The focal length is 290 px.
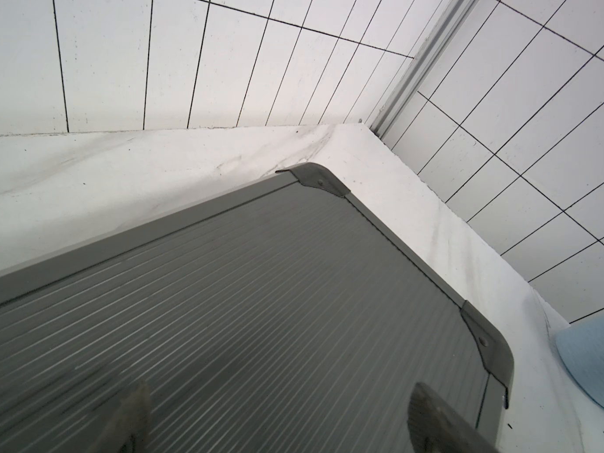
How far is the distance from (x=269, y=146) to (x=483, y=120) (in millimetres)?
402

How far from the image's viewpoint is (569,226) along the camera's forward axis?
52.6 centimetres

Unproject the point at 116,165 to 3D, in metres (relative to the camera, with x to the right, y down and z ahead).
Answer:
(-0.183, -0.056, 0.270)

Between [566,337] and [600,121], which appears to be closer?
[566,337]

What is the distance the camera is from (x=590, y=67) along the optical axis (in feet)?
1.571

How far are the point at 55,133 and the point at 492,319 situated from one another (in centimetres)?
53.6

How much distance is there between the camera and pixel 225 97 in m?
0.378

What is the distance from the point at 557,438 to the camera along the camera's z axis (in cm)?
32.5

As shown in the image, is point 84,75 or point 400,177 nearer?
point 84,75

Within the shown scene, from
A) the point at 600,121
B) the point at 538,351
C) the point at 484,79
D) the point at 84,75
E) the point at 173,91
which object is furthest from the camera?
the point at 484,79

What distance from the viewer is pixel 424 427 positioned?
81mm

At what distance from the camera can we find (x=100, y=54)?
254 mm

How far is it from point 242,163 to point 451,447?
1.095 ft

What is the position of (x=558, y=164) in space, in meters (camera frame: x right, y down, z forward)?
(0.399, -0.092, 0.520)

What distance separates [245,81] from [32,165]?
0.842 ft

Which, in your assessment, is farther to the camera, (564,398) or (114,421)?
(564,398)

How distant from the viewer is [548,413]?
0.340 metres

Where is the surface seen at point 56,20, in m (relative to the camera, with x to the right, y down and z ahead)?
(-0.201, -0.158, 0.219)

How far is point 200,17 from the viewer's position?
0.970ft

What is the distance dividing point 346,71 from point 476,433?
1.697 ft

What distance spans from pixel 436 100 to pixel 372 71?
15.1 centimetres

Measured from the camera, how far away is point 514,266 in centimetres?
58.4

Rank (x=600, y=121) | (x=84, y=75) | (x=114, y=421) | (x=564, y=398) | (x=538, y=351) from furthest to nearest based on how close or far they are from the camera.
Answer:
(x=600, y=121)
(x=538, y=351)
(x=564, y=398)
(x=84, y=75)
(x=114, y=421)
